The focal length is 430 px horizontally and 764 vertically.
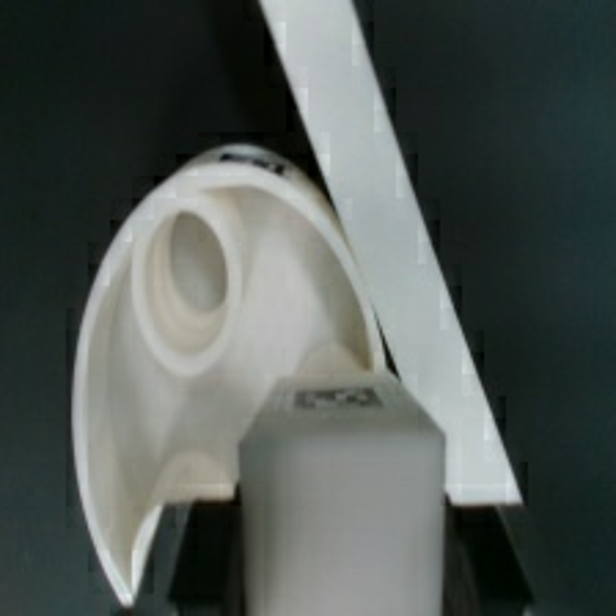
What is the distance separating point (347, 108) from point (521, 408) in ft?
0.345

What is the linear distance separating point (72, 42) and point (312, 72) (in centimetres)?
8.6

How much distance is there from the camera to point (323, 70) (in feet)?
0.403

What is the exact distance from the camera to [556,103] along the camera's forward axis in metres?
0.156

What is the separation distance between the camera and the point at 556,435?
178mm

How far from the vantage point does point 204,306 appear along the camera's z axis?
0.154 metres

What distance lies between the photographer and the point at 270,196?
0.482 ft

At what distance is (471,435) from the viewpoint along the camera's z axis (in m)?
0.144

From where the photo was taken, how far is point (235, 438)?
163mm

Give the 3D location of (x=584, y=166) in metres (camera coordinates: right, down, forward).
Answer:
(0.100, -0.028, 0.160)

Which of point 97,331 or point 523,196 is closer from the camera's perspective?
point 97,331

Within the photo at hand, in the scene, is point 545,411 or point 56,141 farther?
point 545,411

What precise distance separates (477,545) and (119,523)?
123mm

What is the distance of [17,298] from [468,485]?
0.167 metres

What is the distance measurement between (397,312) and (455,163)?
0.148 ft

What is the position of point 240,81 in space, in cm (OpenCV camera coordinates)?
(-2.5, -4.3, 15.1)

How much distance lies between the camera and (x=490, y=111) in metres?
0.155

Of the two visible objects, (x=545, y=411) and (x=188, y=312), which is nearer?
(x=188, y=312)

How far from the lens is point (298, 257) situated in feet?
0.498

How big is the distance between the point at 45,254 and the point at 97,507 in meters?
0.058

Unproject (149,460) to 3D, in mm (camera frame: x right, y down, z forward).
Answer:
(-60, 33, 162)
